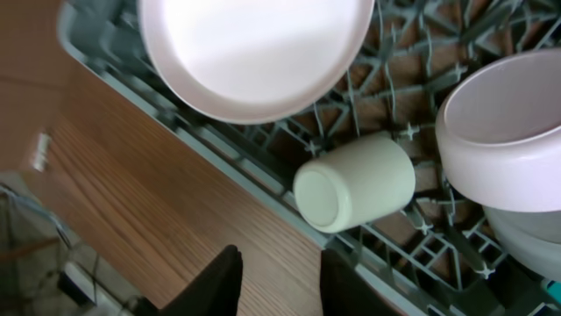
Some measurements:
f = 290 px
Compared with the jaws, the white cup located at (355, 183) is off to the right.
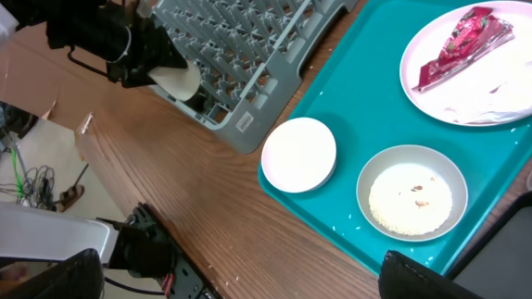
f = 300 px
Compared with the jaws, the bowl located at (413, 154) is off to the right.
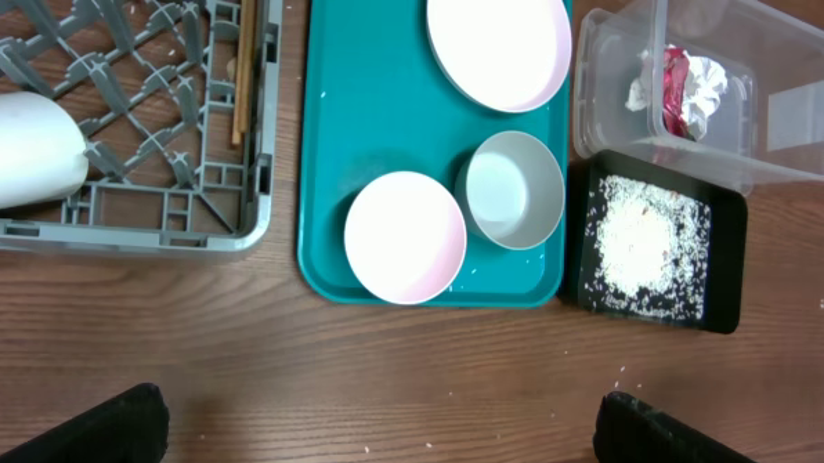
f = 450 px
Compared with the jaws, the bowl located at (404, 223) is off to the right.
